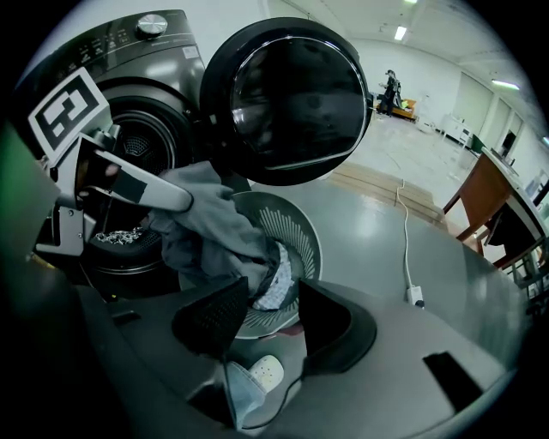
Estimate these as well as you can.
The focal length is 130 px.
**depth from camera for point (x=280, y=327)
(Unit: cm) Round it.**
Approximately 18 cm

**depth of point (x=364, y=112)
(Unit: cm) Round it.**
Approximately 24 cm

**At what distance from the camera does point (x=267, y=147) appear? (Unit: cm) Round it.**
Approximately 29 cm

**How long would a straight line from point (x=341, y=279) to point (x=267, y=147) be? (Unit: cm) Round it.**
Approximately 50 cm

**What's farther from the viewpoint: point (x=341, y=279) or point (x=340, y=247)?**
Point (x=340, y=247)

